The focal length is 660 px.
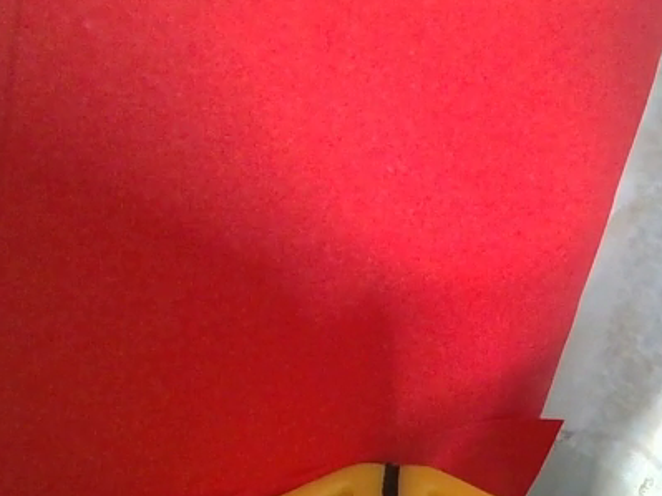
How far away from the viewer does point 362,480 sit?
84mm

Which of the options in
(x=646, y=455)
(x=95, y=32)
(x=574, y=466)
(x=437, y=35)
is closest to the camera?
(x=95, y=32)

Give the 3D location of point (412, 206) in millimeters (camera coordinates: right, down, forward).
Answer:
(10, -5, 82)

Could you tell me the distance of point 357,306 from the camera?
81mm

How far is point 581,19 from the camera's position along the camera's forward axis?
0.10 meters

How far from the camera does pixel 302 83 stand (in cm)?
6.6

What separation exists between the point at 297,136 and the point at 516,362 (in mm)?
65

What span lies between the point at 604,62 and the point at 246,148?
0.222 ft

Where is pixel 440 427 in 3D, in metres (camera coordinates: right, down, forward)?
(0.017, 0.028, 0.101)

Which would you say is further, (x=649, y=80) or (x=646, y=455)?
(x=646, y=455)

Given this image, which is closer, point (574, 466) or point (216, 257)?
point (216, 257)

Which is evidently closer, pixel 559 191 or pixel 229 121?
pixel 229 121

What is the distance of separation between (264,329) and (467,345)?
4.0 cm

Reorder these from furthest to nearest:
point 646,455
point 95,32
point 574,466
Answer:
point 646,455, point 574,466, point 95,32

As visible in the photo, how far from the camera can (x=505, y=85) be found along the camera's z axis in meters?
0.09

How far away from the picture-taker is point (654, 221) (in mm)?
132

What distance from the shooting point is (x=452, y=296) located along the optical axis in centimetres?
9.3

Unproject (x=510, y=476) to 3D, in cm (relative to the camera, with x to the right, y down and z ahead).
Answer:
(3.5, 4.4, 12.3)

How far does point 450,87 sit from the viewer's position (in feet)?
0.27

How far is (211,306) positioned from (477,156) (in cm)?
4.3

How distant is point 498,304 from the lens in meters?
0.10

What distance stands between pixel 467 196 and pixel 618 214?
4.7cm

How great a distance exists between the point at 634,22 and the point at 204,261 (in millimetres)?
84
